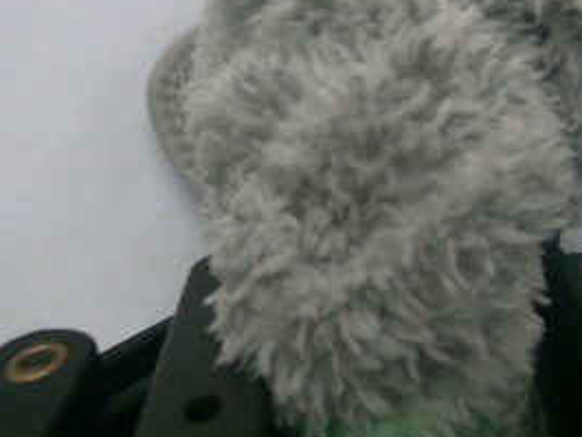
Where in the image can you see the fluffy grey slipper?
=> 387,178
